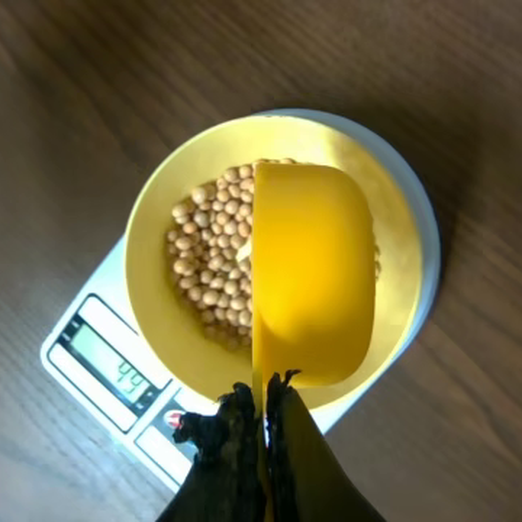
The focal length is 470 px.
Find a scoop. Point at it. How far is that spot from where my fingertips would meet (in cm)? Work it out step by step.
Where the fingertips would meet: pixel (245, 431), depth ≈ 9.5 cm
Scoop: pixel (313, 283), depth ≈ 11.1 cm
Forward = object depth − fingertip depth = 11.1 − 9.5 = 1.6 cm
Right of the fingertips ≈ 1.6 cm
Down from the fingertips ≈ -2.9 cm
Distance = √(forward² + right² + down²) = √(1.6² + 1.6² + (-2.9)²) = 3.7 cm
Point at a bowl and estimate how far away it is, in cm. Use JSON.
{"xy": [253, 138], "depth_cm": 19.6}
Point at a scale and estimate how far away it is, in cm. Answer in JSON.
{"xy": [100, 361], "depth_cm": 27.1}
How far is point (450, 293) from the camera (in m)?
0.253
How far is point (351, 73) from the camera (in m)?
0.256
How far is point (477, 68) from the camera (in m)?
0.245
